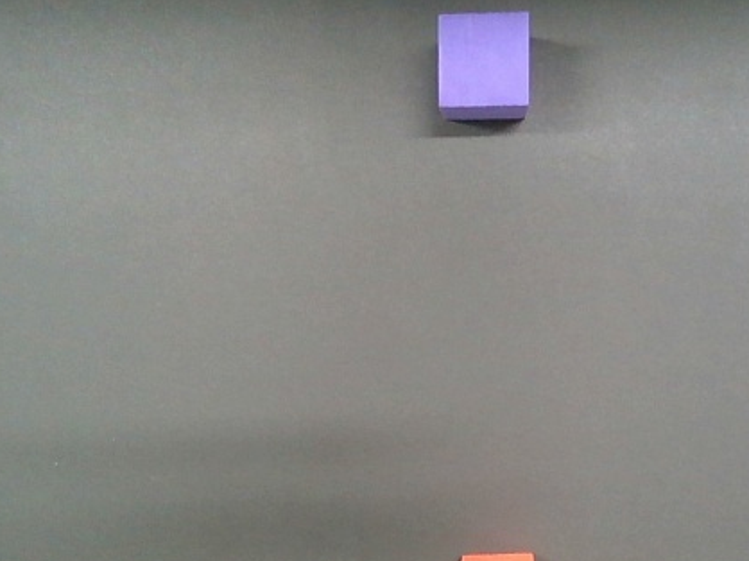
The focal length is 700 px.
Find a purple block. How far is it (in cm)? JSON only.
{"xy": [482, 49], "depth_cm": 46.2}
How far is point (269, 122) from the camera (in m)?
0.533
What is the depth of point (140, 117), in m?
0.538
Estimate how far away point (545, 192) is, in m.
0.530
